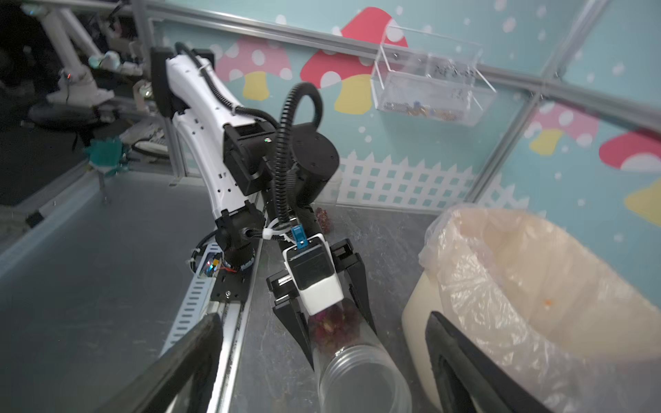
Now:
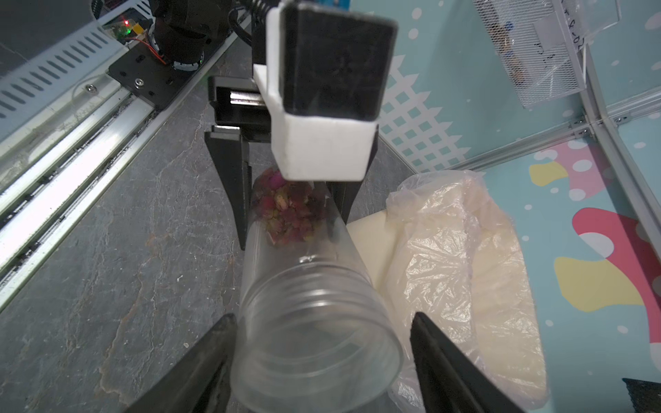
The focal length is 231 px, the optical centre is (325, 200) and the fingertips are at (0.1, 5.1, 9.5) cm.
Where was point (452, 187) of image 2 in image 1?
[447, 227]
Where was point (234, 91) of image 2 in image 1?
[280, 279]
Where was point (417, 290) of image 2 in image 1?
[469, 318]
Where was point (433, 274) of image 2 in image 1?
[471, 298]
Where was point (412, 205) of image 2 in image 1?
[432, 256]
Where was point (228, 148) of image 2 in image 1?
[286, 310]
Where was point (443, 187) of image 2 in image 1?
[442, 230]
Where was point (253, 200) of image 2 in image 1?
[310, 334]
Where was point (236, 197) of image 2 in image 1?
[300, 337]
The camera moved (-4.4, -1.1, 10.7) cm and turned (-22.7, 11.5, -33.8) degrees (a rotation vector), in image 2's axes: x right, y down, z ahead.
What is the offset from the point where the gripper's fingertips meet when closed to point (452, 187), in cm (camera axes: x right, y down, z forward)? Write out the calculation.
Same point in image 1: (447, 227)
Lens distortion: small
Without the rotation = (447, 227) rotated by (22.7, -11.5, 33.8) degrees = (386, 186)
Disparity in x = 386 - 452 = -66 px
Pixels from centre = 386 - 325 = 61 px
Depth = (focal length * move right - pixels from centre * move ahead) / disparity = (231 * (-4.4) - 61 * 10.7) / (-66) = (-1016.4 - 652.7) / (-66) = -1669.1 / (-66) = 25.3 cm
Right of the camera ≈ 14.0 cm
Down from the camera ≈ -1.3 cm
Offset = (right, down, depth) - fingertips = (14.0, -1.3, 25.3) - (0.1, 5.1, 9.5) = (13.9, -6.4, 15.8) cm
If I closed now, would that point be between the fingertips? no
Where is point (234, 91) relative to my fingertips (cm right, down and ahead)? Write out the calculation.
Same point in image 1: (280, 279)
Lens distortion: small, but non-square pixels can throw off triangulation
Depth by eye ≈ 13.4 cm
Right of the camera ≈ -5.2 cm
Down from the camera ≈ -5.9 cm
Offset = (right, down, depth) - fingertips = (-5.2, -5.9, 13.4) - (0.1, 5.1, 9.5) = (-5.3, -11.0, 3.9) cm
If I closed now, would that point be between the fingertips? no
